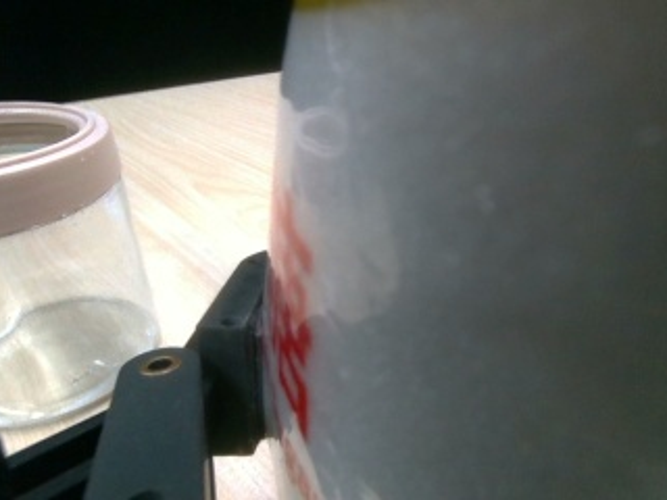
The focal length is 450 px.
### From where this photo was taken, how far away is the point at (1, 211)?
122 millimetres.

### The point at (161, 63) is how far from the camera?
633 millimetres.

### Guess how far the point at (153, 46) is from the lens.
620 millimetres.

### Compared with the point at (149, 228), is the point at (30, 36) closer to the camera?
No.

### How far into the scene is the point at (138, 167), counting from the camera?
361 millimetres.

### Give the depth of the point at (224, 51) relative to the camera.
681 millimetres.

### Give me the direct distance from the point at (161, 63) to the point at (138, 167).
344 millimetres.

